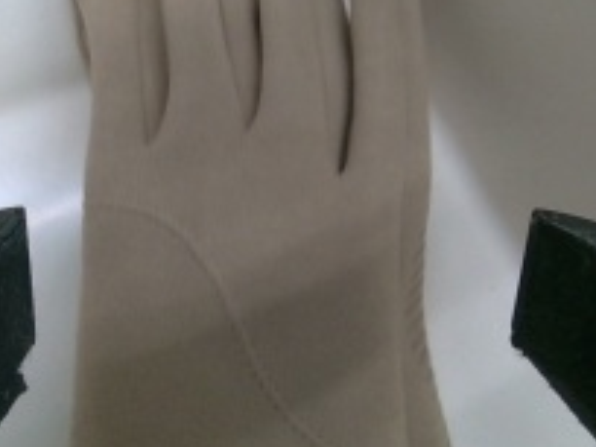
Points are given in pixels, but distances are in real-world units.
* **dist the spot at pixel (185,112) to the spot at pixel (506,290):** 10.4 cm
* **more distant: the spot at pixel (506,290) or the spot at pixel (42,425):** the spot at pixel (506,290)
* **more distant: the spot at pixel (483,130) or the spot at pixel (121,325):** the spot at pixel (483,130)
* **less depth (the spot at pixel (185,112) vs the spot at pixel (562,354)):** the spot at pixel (562,354)
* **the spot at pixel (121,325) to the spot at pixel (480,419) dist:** 9.9 cm
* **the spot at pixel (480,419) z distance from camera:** 17.8 cm
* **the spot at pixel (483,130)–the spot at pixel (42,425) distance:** 14.7 cm
